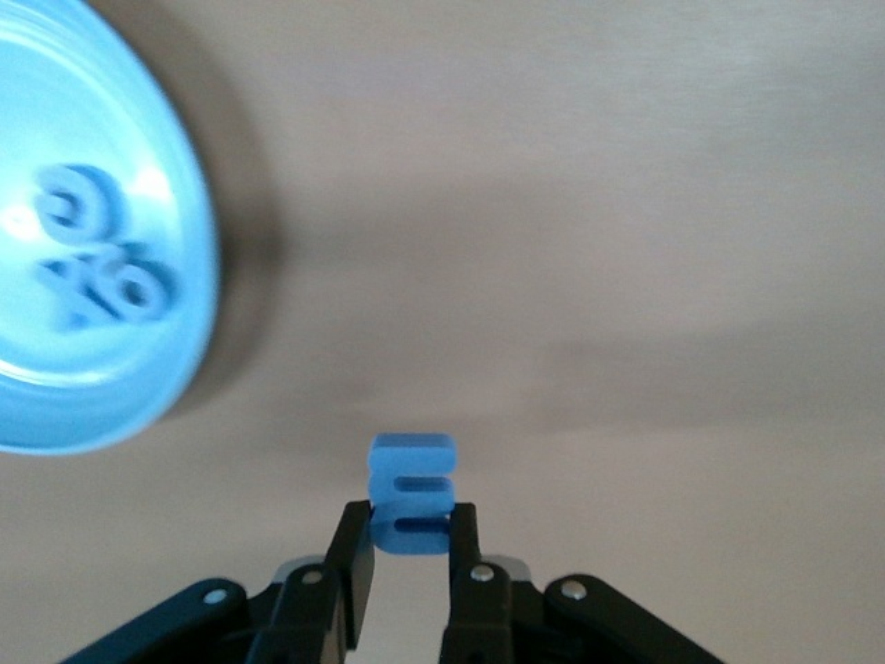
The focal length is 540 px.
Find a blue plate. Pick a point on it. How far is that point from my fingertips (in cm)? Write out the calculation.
Where the fingertips would meet: pixel (410, 529), depth: about 16.4 cm
Blue plate: pixel (108, 248), depth: about 22.0 cm
Forward = object depth - fingertip depth = 22.0 - 16.4 = 5.6 cm
Right of the fingertips: about -12.9 cm
Down from the fingertips: about -9.5 cm
Total distance = sqrt(forward^2 + right^2 + down^2) = sqrt(5.6^2 + (-12.9)^2 + (-9.5)^2) = 17.0 cm
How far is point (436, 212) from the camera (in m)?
0.206
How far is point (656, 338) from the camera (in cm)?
21.3
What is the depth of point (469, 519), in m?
0.144
